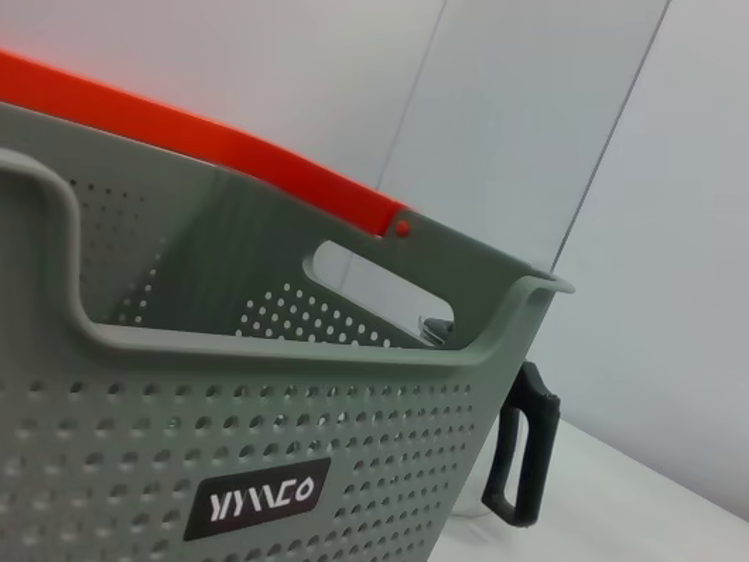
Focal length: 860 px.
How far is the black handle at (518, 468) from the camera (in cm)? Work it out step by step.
Physical size ≈ 10.2 cm
Edge pixels: (507, 521), (539, 374)
Apparent size = √((539 − 507)² + (521 − 374)²) = 150 px
Depth = focal length × physical size ÷ apparent size = 860 × 10.2 ÷ 150 = 58.5 cm
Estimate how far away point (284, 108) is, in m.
0.57
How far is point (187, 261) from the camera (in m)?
0.52
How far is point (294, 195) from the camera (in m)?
0.51
